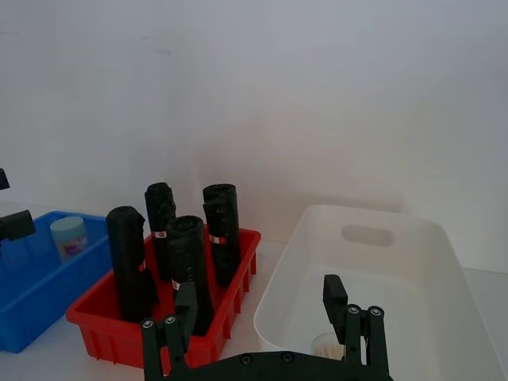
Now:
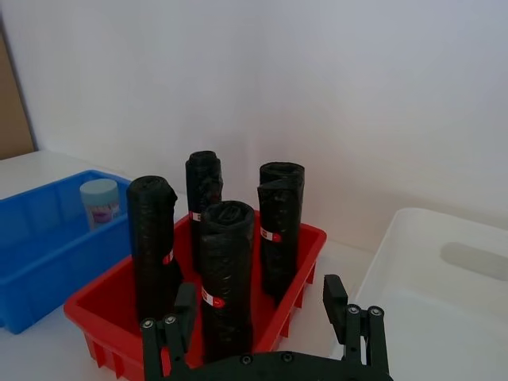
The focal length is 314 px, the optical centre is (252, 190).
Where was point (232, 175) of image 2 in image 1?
[181, 199]
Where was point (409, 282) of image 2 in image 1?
[325, 260]
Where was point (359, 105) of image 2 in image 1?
[271, 134]
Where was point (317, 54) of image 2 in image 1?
[235, 100]
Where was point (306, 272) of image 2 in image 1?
[247, 262]
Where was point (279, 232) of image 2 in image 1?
[224, 235]
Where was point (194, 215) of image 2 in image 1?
[156, 234]
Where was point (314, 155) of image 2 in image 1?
[245, 175]
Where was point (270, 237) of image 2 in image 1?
[217, 241]
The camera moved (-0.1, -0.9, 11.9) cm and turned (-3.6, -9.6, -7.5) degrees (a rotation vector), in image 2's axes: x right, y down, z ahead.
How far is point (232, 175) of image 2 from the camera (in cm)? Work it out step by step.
Match in image 1: (181, 199)
Lens distortion: small
With the camera's turn undone = (181, 199) rotated by (3.6, 9.6, 7.5) degrees = (235, 174)
Parallax in x = 235 - 232 = 3 px, too small to triangulate
Depth by eye: about 54.8 cm
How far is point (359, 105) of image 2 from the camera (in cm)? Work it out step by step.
Match in image 1: (271, 134)
Lens distortion: small
With the camera's turn undone = (271, 134) rotated by (3.6, 9.6, 7.5) degrees = (334, 118)
Parallax in x = 334 - 359 = -25 px
Pixels from centre = 334 - 252 = 82 px
Depth = (focal length * move right - pixels from centre * move ahead) / parallax = (314 * (-0.1) - 82 * 11.9) / (-25) = (-31.4 - 975.8) / (-25) = -1007.2 / (-25) = 40.3 cm
